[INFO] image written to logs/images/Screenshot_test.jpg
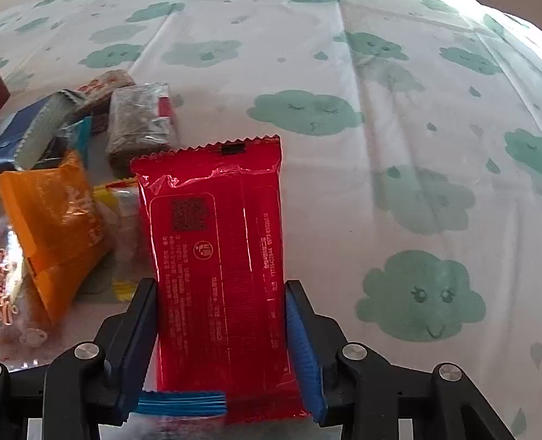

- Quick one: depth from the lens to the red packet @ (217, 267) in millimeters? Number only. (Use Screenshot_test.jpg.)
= 113
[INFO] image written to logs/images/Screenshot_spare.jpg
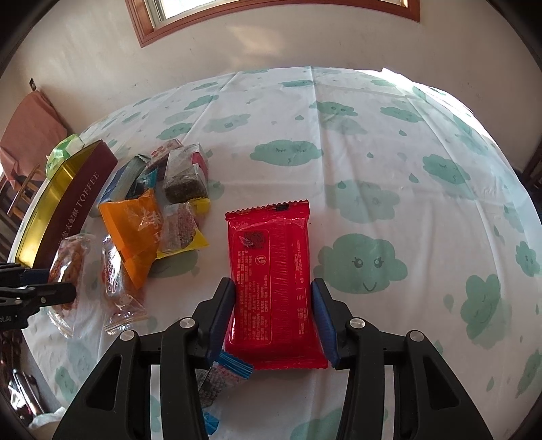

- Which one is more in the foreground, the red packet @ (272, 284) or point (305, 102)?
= red packet @ (272, 284)
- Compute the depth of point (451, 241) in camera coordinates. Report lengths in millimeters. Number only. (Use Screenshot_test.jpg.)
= 154
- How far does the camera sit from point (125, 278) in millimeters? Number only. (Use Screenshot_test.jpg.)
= 141
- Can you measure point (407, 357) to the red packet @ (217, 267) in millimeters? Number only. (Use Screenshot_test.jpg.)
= 88
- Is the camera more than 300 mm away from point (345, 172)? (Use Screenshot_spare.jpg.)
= No
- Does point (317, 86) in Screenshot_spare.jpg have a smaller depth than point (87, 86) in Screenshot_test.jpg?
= No
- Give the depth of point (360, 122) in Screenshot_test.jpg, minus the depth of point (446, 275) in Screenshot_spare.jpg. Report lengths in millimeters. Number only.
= 86
